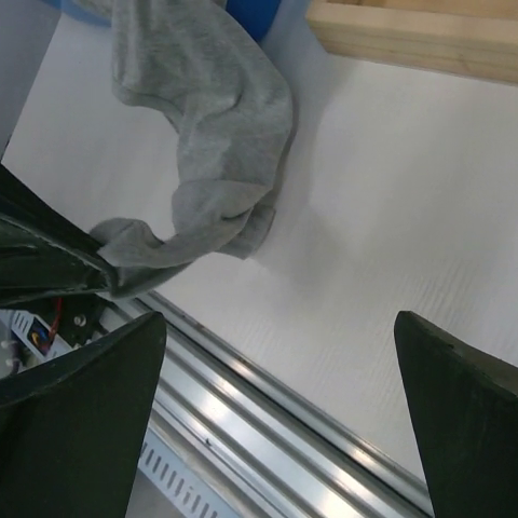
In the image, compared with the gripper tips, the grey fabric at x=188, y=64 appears higher.
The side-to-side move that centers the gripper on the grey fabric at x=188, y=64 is 7.7 centimetres to the left.
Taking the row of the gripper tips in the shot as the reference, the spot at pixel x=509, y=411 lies below it.
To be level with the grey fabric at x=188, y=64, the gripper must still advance 25.5 centimetres.
